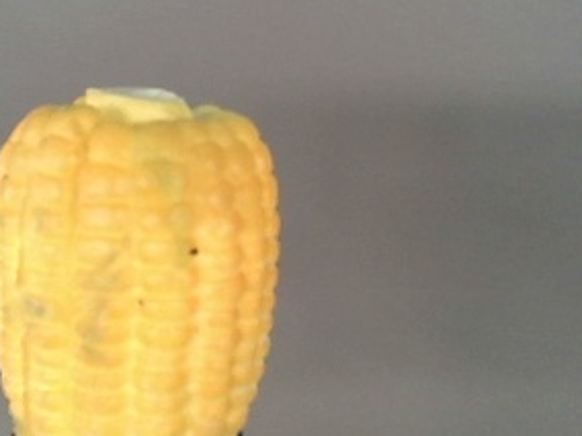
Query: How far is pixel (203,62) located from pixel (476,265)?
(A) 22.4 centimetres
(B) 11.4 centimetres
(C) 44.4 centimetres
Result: A
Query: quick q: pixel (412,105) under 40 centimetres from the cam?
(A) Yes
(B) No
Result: B
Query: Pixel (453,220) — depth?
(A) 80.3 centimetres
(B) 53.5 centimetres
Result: B
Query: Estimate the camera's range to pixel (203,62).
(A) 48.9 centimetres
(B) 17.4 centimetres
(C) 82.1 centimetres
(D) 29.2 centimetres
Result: A
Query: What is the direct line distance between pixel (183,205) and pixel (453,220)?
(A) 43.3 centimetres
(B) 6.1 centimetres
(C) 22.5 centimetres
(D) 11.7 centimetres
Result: A
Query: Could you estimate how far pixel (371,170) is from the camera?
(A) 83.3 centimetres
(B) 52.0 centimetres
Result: B
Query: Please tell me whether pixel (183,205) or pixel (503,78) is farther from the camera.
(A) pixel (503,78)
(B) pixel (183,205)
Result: A
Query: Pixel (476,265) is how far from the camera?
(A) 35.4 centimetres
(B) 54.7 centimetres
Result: B
